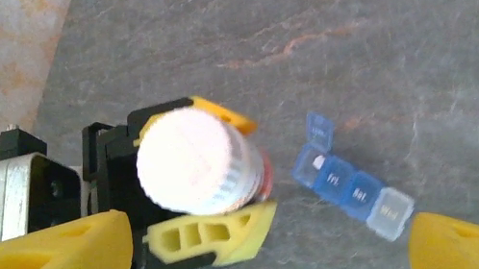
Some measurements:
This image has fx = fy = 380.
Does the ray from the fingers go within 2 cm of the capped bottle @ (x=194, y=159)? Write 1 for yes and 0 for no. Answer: 0
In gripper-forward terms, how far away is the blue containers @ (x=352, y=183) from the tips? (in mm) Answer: 204 mm.
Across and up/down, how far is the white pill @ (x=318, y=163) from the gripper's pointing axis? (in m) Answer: Right: 0.049 m; down: 0.156 m.
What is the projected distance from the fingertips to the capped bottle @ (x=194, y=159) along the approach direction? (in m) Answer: 0.052 m.
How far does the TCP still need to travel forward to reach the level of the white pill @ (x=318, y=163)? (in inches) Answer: 9.2 in.
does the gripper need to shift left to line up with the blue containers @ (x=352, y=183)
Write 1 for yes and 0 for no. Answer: 0
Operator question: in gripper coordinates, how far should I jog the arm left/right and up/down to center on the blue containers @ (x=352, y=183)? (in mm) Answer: Right: 76 mm; down: 156 mm.
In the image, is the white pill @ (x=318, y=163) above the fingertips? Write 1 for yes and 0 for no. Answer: 1.
